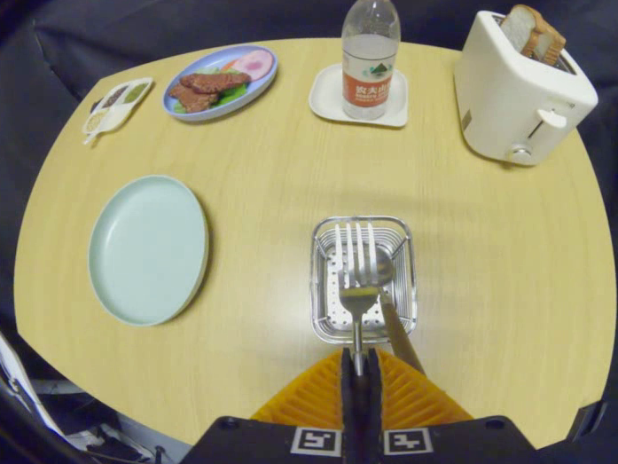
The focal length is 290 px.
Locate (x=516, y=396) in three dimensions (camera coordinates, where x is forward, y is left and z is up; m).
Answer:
(0.213, -0.230, -0.229)

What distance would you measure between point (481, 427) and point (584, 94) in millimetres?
321

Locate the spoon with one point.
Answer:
(387, 307)

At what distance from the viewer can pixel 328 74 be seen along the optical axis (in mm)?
391

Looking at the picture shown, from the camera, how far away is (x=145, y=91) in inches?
17.65

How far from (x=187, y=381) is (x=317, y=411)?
28.0 centimetres

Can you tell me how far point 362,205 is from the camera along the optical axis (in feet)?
1.06

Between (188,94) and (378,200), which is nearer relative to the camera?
(378,200)

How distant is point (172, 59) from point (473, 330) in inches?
33.15

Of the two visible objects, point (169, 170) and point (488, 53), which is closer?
point (488, 53)

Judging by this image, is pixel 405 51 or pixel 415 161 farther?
pixel 405 51

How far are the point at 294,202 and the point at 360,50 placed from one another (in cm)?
21.0

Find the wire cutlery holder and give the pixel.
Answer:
(363, 279)

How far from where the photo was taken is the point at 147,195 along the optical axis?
0.35 metres

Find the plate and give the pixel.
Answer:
(147, 248)

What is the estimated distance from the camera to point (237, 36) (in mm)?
539

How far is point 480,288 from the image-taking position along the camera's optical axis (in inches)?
10.58

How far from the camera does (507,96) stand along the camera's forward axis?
7.72 inches

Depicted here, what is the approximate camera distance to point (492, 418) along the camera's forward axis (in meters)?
0.05

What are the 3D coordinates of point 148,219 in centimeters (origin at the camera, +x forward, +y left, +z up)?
(34.7, 22.3, 1.9)
